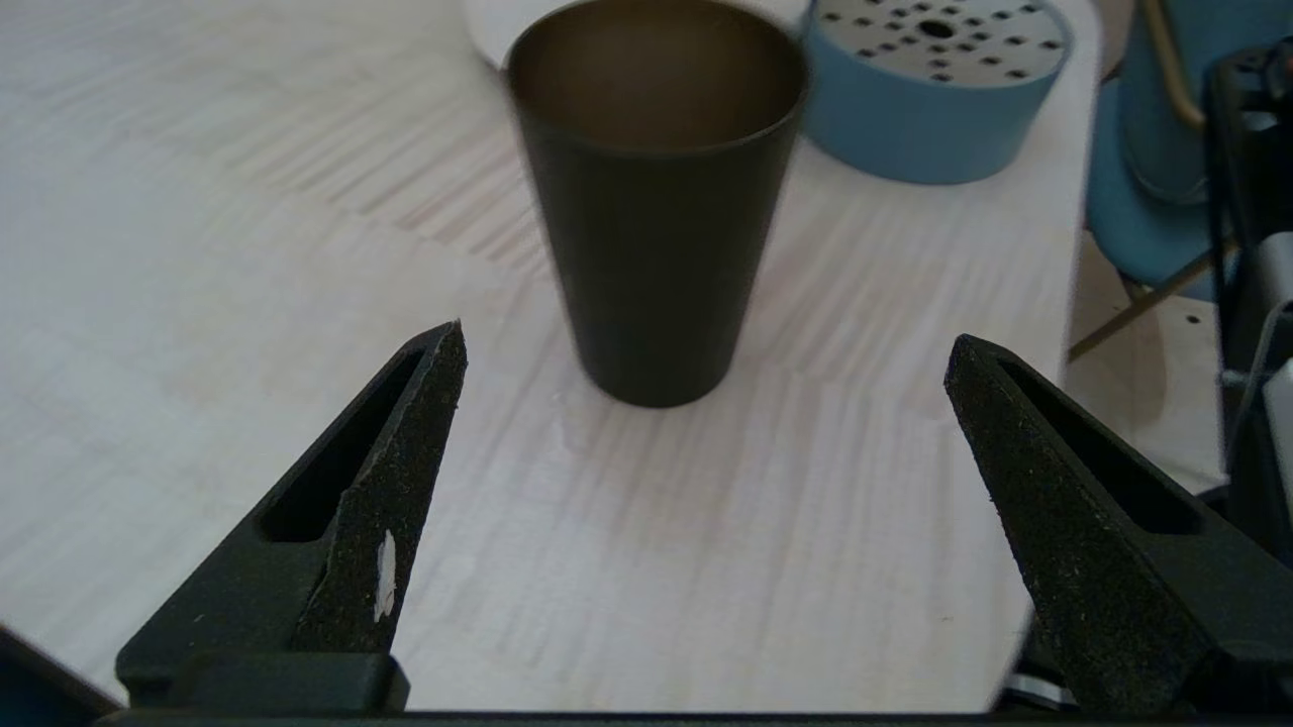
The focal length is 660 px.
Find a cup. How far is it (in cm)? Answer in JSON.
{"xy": [654, 201], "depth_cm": 16.5}
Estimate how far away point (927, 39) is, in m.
0.309
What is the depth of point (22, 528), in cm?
22.8
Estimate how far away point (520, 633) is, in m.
0.202
